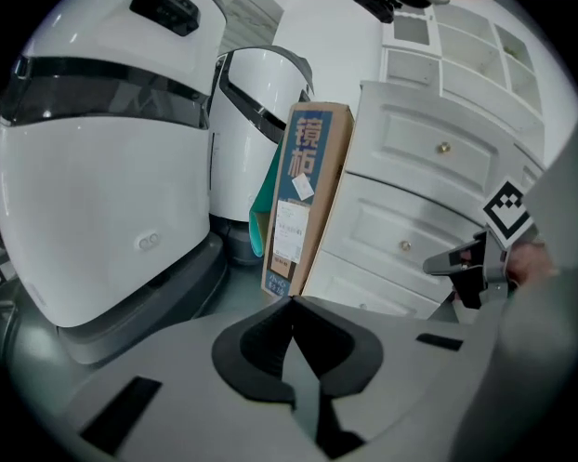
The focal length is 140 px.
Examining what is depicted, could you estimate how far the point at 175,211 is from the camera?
0.28 meters

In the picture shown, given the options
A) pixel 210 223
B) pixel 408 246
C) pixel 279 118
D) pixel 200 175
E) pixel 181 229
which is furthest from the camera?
pixel 210 223

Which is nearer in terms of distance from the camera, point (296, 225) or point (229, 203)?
point (296, 225)

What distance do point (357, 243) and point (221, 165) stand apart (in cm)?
54.5

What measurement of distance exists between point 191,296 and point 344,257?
436 millimetres

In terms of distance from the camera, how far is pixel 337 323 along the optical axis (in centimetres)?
6.5

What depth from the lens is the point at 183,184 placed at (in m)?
0.28

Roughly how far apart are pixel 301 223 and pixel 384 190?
0.22m

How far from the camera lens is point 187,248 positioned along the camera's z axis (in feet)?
1.12

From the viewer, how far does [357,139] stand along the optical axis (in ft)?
0.85

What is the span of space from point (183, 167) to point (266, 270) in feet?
1.40

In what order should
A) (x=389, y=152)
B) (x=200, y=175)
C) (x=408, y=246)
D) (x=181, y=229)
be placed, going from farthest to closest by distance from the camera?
(x=200, y=175) → (x=181, y=229) → (x=408, y=246) → (x=389, y=152)

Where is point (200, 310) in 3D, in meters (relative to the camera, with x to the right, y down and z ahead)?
(-0.274, 0.247, 0.359)

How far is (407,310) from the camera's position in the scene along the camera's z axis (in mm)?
294

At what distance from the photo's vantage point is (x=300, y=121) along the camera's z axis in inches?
11.66

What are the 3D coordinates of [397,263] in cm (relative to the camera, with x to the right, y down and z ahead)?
(26.5, 8.0, 28.9)

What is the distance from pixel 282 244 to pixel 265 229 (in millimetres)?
96

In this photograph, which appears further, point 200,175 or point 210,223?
point 210,223

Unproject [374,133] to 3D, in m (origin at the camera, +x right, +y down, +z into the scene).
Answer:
(0.180, -0.208, 0.235)

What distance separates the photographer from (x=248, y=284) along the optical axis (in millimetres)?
597

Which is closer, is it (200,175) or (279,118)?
(200,175)

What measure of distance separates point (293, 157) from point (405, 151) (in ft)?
0.85

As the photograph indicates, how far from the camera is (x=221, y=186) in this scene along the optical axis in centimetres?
52.1
